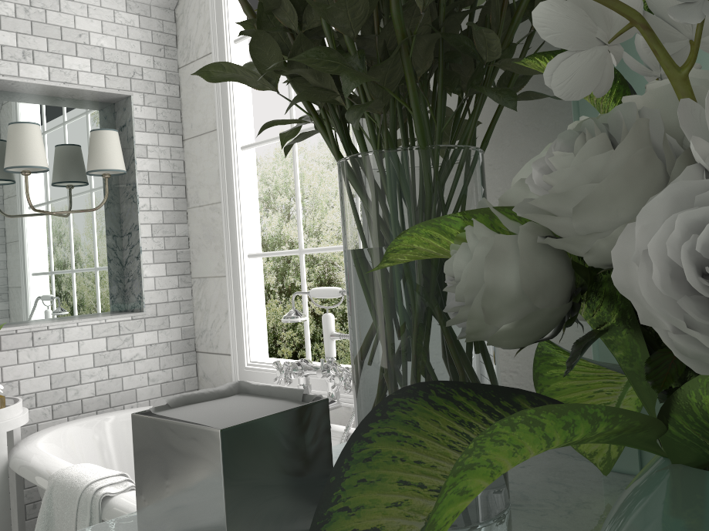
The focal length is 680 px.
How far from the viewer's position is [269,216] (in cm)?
1140

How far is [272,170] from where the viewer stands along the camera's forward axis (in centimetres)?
1127

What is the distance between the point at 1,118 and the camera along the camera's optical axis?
124 inches

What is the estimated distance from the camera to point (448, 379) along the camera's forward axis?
55cm

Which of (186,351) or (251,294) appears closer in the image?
(251,294)

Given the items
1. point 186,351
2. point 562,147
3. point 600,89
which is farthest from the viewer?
point 186,351

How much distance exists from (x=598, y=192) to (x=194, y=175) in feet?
11.1

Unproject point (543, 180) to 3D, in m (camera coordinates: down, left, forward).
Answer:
(-0.04, -0.10, 0.35)

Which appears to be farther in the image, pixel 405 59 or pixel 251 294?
pixel 251 294

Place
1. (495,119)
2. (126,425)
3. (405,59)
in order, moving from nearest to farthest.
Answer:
(405,59) → (495,119) → (126,425)

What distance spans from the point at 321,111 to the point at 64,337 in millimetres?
2879

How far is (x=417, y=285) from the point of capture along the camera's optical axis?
0.54m

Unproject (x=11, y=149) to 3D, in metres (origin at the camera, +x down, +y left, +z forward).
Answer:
(-0.50, 1.48, 2.93)

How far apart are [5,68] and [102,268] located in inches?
40.9

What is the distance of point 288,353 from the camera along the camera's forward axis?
11.2 meters

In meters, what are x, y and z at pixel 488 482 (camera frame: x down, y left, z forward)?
(0.09, -0.06, 0.30)

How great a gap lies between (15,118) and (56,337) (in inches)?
41.4

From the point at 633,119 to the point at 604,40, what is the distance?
5 centimetres

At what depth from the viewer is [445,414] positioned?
38cm

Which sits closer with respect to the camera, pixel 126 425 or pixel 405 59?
pixel 405 59

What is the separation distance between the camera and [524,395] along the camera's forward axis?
0.40 meters

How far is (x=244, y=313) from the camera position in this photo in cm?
326

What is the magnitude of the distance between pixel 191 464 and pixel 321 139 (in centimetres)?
1009
